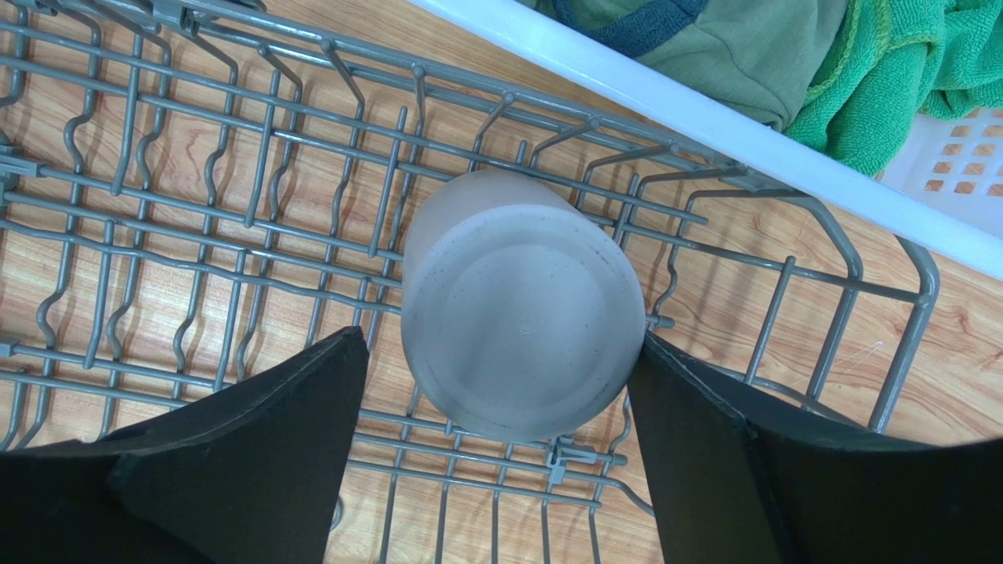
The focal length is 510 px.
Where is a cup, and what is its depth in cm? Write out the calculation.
Position in the image: (521, 311)
Endpoints: (427, 398), (592, 222)
Apparent size = √((592 - 427)² + (398 - 222)²) = 241 px
True size ≈ 5.8 cm
Depth = focal length · true size / apparent size = 510 · 5.8 / 241 = 12.3 cm
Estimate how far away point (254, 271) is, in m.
0.250
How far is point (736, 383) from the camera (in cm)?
9.9
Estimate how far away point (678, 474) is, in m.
0.101
